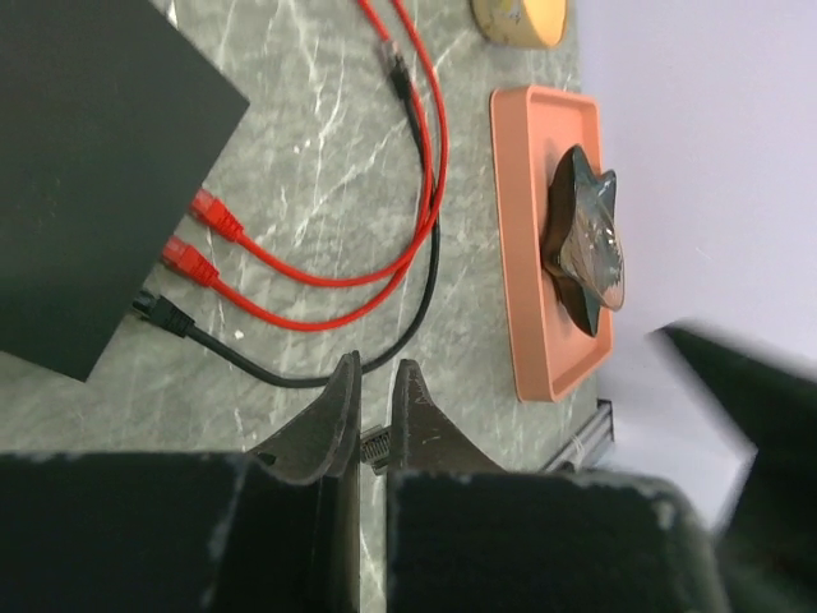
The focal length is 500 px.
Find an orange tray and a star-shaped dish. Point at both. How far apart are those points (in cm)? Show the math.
Orange tray: pixel (522, 230), depth: about 50.6 cm
Star-shaped dish: pixel (587, 236), depth: about 56.3 cm
Offset across the image: about 8.7 cm
Depth offset = 56.3 - 50.6 = 5.7 cm
Total distance = sqrt(offset across the image^2 + depth offset^2) = sqrt(8.7^2 + 5.7^2) = 10.4 cm
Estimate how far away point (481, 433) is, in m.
0.498
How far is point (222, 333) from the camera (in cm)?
27.7
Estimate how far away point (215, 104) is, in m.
0.244
